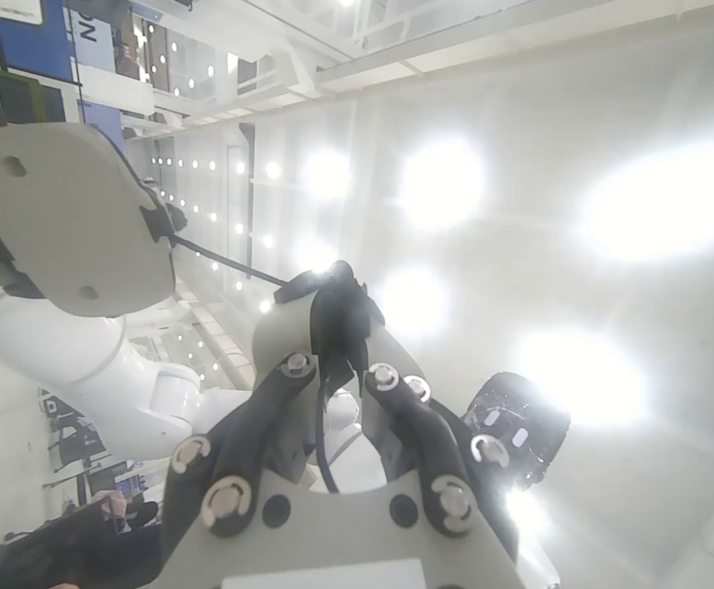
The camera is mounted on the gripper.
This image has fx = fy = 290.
The spot at (62, 413) is at a depth of 3.9 metres.
Measured from the camera, the spot at (685, 434) is 2.9 metres away.
The direct distance between the spot at (204, 452) and the spot at (150, 336) works out to 7.4 metres.
Of the spot at (150, 336) and the spot at (231, 37), the more distant from the viewpoint is the spot at (150, 336).
The distance from the camera to the spot at (647, 80) exceeds that to the spot at (204, 452) by 2.9 metres.
The distance separating the spot at (156, 329) and the spot at (685, 434) is roughly 8.2 metres.
